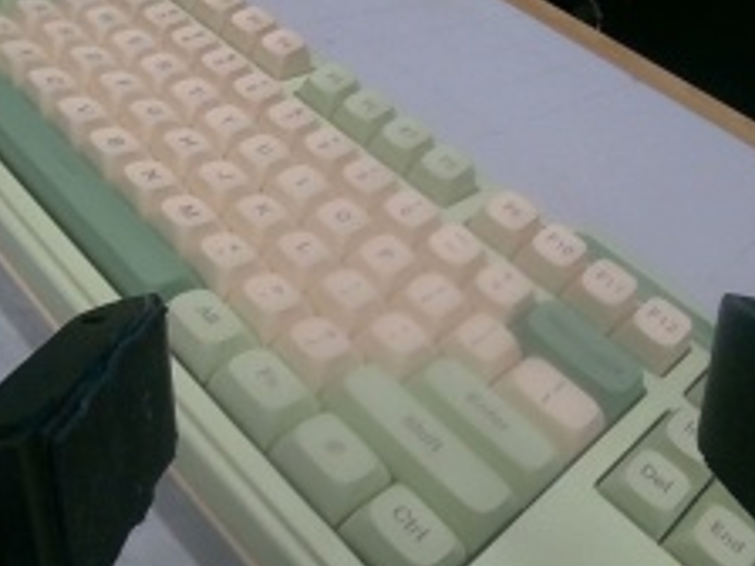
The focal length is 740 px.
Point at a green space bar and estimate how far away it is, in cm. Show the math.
Pixel: (126, 247)
Opposite edges: (44, 207), (89, 166)
Size in the image = √((89 − 44)² + (207 − 166)²) = 61 px
Actual size ≈ 1.7 cm
Distance from the camera = focal length × actual size / size in the image = 740 × 1.7 / 61 = 20.6 cm
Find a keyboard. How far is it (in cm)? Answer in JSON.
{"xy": [436, 358], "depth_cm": 19.1}
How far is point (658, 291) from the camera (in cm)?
23.3
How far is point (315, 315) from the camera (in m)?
0.193
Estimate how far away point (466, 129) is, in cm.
34.5
